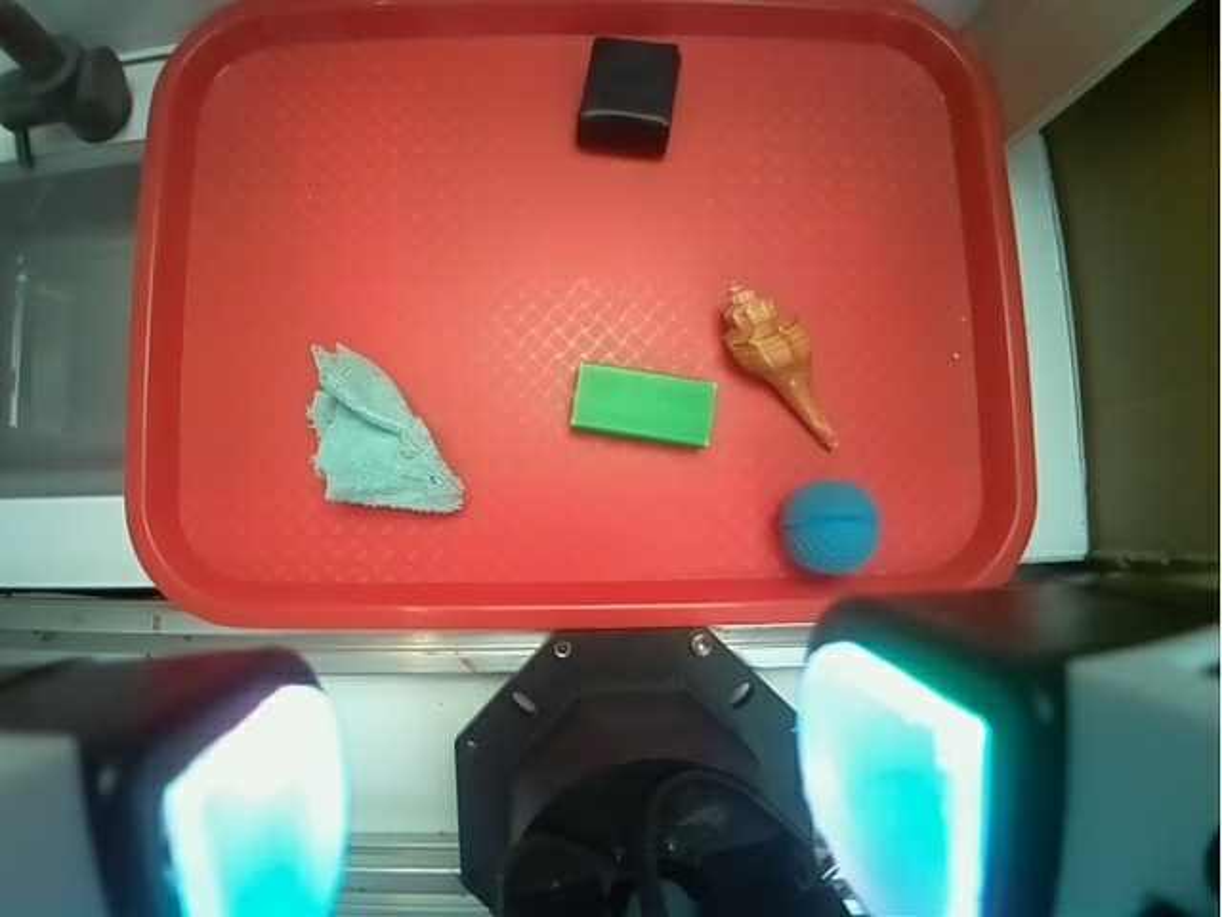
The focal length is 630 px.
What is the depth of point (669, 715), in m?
0.23
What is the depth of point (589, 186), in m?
0.29
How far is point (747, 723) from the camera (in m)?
0.26
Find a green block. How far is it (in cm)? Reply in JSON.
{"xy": [644, 405], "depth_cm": 27.2}
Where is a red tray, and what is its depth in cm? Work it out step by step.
Pixel: (193, 230)
Endpoints: (134, 314), (1020, 314)
Size in the image = 1020 - 134 = 886 px
Actual size ≈ 41.0 cm
Depth = focal length × actual size / size in the image = 630 × 41.0 / 886 = 29.2 cm
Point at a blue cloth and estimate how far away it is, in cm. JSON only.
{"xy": [384, 436], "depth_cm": 26.0}
